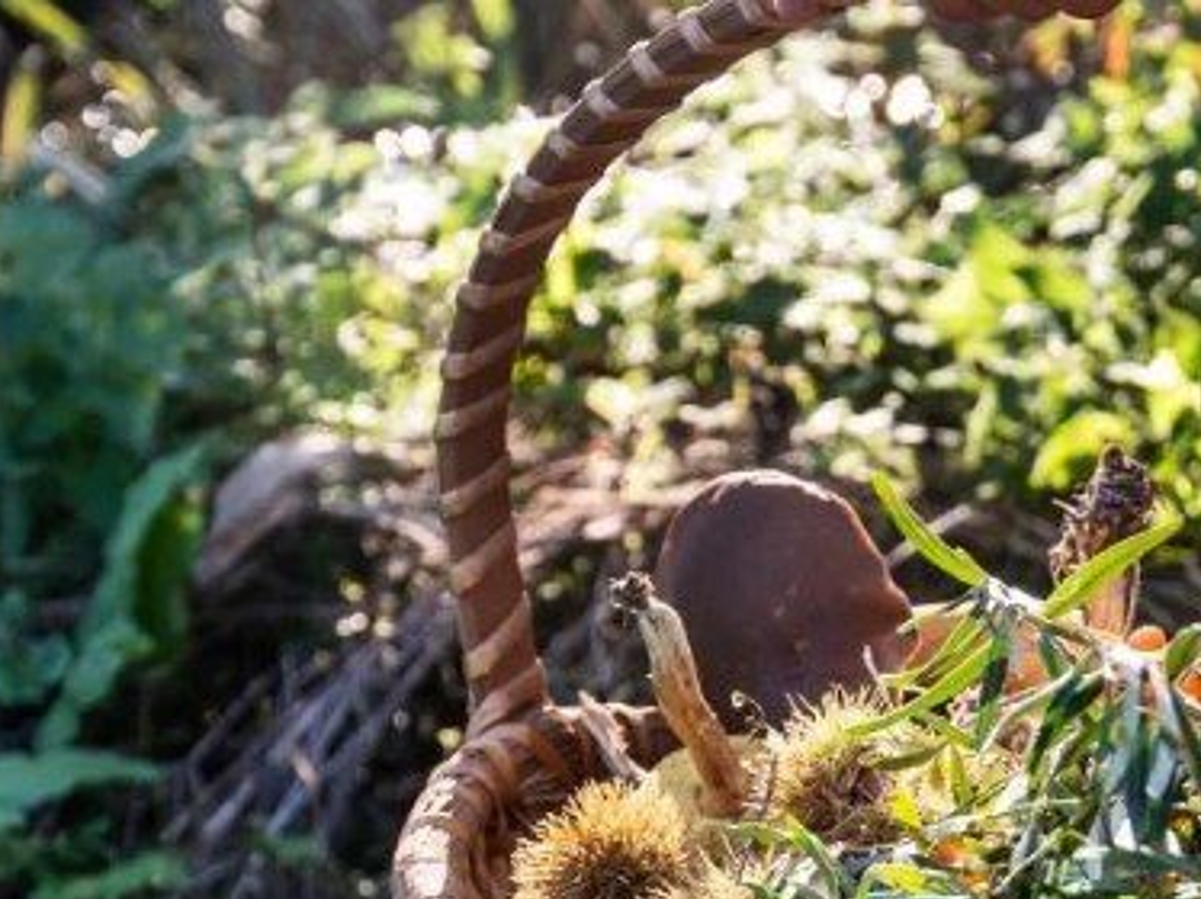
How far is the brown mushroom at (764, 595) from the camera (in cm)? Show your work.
Edges: (722, 476), (823, 698)
Actual span ≈ 14.5 cm
Span in the image = √((823 − 722)² + (698 − 476)²) = 244 px
Focal length ≈ 3030 px
Distance = focal length × actual span ÷ span in the image = 3030 × 14.5 ÷ 244 = 180.1 cm
